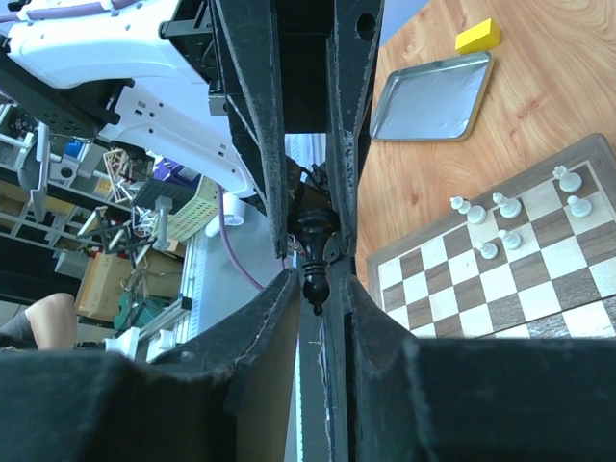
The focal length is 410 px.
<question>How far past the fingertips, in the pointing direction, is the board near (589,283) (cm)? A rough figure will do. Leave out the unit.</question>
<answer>9</answer>
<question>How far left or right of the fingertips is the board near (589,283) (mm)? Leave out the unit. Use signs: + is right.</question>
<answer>208</answer>
